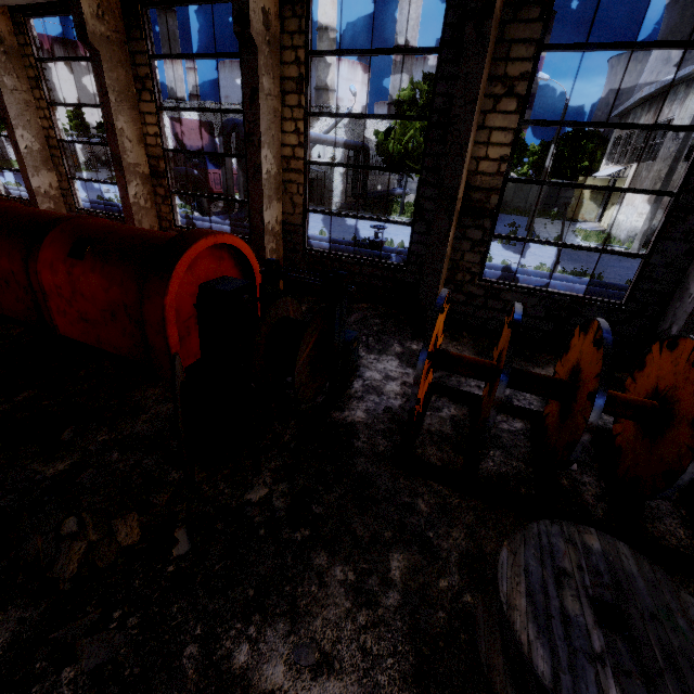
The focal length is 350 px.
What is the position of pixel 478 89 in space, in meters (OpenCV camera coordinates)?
(2.21, -4.31, 5.81)

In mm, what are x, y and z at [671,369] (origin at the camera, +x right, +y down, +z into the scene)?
(3769, 258, 4027)

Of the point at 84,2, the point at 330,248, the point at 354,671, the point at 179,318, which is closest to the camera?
the point at 354,671

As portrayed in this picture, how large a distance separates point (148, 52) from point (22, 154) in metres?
5.72

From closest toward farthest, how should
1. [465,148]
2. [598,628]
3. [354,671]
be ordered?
[598,628]
[354,671]
[465,148]

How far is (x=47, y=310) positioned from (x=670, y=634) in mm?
9499

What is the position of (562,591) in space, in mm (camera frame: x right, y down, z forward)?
(1677, 1905, 2703)

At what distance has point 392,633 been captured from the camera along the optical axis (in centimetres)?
300

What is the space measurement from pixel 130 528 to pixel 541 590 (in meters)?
3.80

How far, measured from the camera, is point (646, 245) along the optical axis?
24.0m

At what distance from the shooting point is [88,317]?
629 cm

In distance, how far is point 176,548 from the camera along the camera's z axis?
137 inches

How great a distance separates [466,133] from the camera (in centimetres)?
612

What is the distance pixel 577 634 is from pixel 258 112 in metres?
9.29

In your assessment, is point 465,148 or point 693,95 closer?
point 465,148

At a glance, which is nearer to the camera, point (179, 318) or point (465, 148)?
point (179, 318)

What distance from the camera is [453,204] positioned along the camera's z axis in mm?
6660

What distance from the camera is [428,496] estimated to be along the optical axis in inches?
168

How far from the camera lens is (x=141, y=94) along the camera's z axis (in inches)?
363

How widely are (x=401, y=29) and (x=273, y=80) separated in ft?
320

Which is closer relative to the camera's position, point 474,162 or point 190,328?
point 190,328

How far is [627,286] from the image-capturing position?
1038 centimetres

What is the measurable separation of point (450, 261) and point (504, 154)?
2249 millimetres
